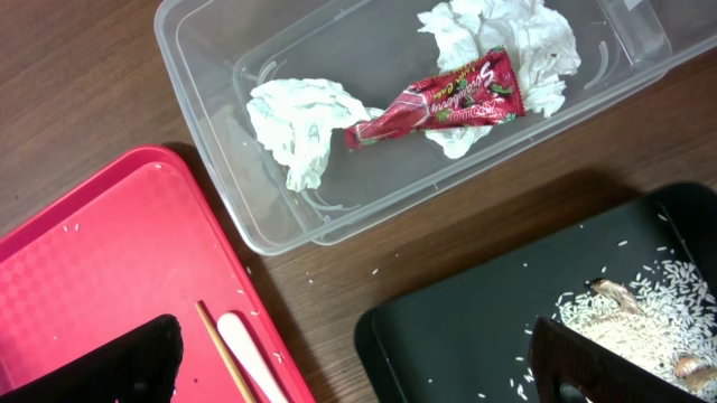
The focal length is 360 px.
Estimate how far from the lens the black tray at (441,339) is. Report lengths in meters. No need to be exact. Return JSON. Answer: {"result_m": 0.30}
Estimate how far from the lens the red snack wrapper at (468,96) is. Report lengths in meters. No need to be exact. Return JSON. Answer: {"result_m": 0.27}
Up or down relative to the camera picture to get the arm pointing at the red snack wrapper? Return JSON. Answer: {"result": "up"}
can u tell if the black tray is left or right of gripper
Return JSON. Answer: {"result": "right"}
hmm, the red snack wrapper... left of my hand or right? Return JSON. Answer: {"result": "right"}
